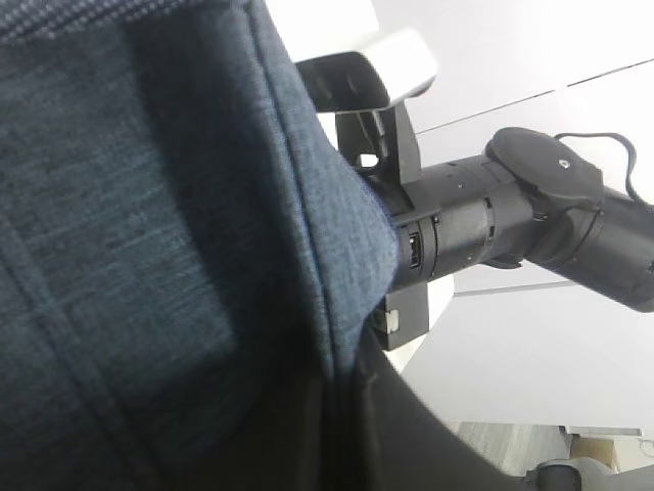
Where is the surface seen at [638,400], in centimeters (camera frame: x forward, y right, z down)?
(106.2, 65.2, 35.9)

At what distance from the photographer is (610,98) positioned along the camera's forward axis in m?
0.798

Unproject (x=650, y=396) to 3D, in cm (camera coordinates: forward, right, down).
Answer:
(104.8, 66.9, 34.6)

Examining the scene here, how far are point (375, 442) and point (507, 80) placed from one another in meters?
0.874

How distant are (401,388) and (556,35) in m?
0.841

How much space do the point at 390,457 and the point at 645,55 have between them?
876 millimetres

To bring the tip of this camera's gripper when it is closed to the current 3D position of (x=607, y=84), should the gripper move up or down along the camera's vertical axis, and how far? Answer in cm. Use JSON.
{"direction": "up", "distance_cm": 25.7}

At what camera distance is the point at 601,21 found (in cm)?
75.1

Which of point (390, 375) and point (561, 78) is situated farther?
point (561, 78)

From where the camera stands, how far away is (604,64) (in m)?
0.781

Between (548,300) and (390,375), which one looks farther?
(548,300)

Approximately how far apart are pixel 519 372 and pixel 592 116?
0.599m

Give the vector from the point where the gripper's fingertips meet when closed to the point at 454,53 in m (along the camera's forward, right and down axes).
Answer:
(0.734, 0.213, -0.328)

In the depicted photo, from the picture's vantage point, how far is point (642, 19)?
730 millimetres

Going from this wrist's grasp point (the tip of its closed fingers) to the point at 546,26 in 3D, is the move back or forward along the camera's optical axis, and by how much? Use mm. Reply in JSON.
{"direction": "forward", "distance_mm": 663}

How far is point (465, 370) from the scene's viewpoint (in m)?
1.191

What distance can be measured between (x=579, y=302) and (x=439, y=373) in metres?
0.369

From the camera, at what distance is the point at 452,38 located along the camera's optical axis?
844 mm

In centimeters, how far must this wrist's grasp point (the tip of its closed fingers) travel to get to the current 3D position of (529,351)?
111.0

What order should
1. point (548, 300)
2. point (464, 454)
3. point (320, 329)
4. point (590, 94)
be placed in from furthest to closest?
point (548, 300) → point (590, 94) → point (320, 329) → point (464, 454)

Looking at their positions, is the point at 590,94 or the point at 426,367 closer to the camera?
the point at 590,94

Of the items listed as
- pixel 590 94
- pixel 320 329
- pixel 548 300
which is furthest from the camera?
pixel 548 300

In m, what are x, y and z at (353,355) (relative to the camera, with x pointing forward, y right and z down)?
(0.101, 0.005, 0.025)

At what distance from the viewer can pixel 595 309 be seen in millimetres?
1018

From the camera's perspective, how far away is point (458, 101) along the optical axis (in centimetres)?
89.3

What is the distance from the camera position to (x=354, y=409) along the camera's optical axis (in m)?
0.084

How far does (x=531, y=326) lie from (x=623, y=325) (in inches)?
6.69
